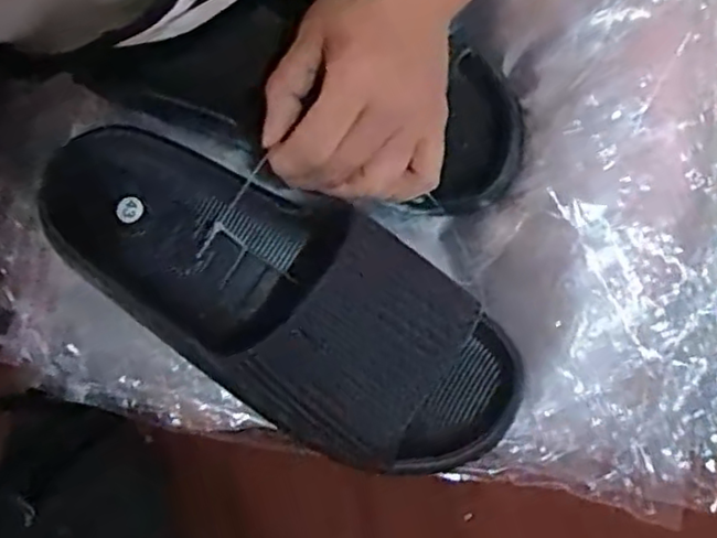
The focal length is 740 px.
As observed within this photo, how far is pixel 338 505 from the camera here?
41.6 cm

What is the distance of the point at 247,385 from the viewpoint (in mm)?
373

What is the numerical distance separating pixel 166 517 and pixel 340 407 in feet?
0.440

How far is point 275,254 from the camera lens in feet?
1.270

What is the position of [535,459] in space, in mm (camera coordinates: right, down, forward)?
(96, 103, 399)

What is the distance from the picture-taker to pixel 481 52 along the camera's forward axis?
1.406 ft

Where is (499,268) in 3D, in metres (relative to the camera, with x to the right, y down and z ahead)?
(0.079, 0.000, 0.415)

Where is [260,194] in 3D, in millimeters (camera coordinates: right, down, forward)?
(-52, -40, 395)

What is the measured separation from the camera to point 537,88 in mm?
421

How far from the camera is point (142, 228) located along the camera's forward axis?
0.394m

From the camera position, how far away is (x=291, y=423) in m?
0.372

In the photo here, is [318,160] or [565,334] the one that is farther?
[565,334]

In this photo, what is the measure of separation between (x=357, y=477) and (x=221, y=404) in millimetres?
90

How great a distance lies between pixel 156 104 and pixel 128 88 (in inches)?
0.66

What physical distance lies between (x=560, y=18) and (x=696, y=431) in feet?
0.756

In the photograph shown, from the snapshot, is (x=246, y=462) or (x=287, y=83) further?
(x=246, y=462)

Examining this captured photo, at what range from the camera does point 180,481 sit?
1.370 ft

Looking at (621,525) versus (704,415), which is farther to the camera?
(621,525)

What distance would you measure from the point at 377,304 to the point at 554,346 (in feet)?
0.368

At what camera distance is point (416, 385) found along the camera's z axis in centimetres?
35.6
